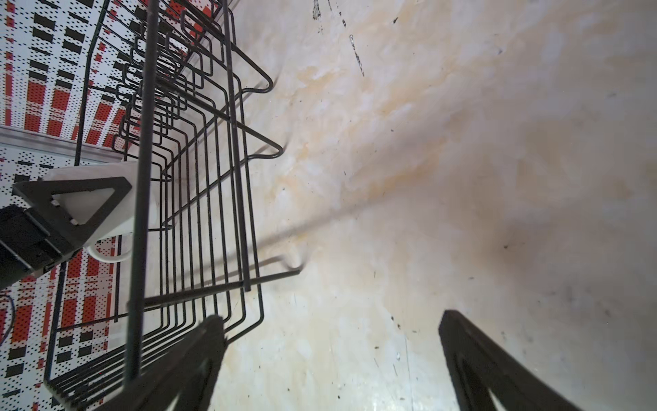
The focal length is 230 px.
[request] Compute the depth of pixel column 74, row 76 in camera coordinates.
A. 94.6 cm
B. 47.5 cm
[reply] B.
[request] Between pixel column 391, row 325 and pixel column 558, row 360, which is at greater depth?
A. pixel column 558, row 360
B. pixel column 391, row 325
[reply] B.
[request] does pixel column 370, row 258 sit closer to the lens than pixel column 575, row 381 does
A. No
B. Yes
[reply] A.
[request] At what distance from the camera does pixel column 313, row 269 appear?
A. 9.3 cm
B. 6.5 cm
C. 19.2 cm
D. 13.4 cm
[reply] C.
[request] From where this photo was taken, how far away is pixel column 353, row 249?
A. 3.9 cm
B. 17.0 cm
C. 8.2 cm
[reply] B.
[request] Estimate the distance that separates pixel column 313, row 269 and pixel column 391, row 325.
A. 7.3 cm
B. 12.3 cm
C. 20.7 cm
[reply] A.
